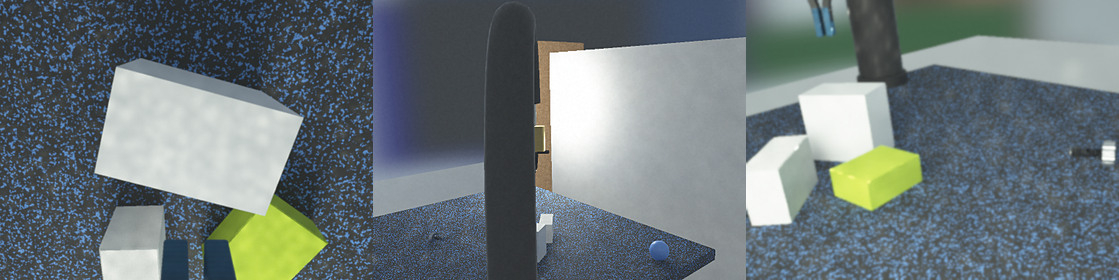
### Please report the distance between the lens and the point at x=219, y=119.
133 mm.

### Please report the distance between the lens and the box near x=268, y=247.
207 mm.

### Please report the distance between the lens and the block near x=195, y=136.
135 mm.

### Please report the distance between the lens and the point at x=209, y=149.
137 mm.

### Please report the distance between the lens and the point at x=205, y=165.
139 mm.

